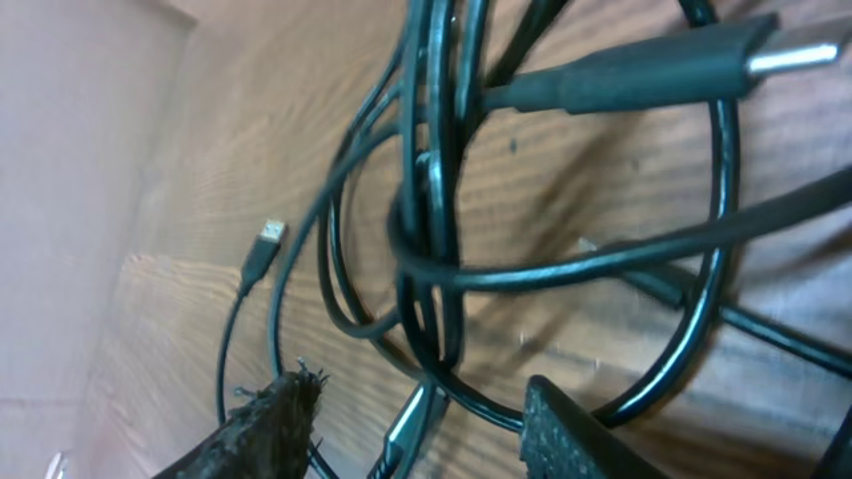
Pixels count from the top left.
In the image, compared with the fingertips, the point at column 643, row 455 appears lower.
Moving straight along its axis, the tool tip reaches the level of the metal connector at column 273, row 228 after 17.5 cm.
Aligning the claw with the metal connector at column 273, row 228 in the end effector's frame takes 9.4 cm to the left and 3.6 cm down.
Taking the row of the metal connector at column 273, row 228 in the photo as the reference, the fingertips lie below it.
